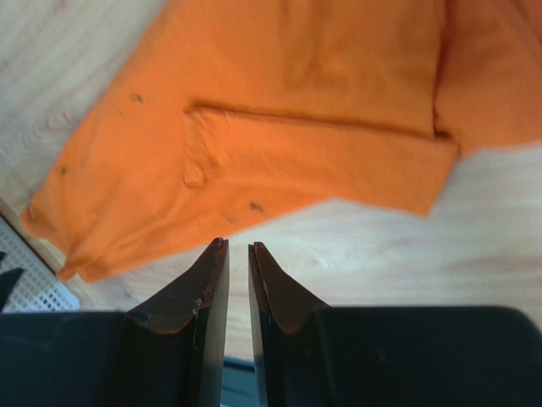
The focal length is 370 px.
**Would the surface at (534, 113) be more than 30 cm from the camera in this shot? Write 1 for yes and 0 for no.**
0

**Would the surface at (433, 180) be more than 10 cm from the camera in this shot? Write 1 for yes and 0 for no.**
1

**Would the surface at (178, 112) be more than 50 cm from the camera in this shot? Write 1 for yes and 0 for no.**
0

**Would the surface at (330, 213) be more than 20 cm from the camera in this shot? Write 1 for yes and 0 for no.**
1

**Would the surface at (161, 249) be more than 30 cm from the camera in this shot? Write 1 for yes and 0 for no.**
1

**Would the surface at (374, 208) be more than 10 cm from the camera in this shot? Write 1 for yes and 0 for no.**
1

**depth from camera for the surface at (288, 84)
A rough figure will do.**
22 cm

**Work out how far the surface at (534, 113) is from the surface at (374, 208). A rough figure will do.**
10 cm

